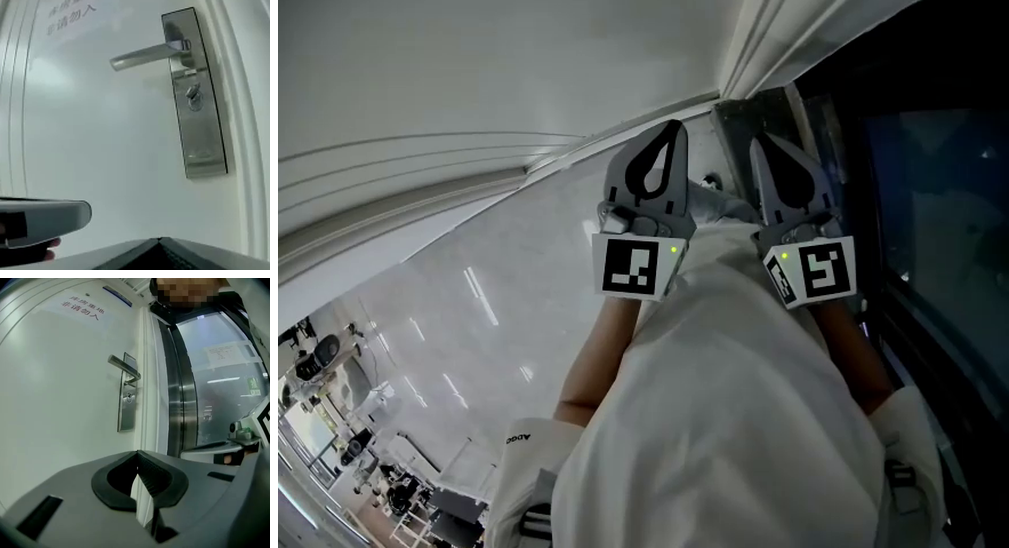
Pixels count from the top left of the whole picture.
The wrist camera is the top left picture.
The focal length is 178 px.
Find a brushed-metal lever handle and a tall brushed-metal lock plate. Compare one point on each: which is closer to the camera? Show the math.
Brushed-metal lever handle: at (151, 54), depth ≈ 25.8 cm
Tall brushed-metal lock plate: at (199, 112), depth ≈ 29.4 cm
Depths: 25.8 < 29.4
Closer: brushed-metal lever handle
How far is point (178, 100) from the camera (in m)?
0.30
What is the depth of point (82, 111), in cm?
37.4
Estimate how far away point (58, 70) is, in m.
0.42
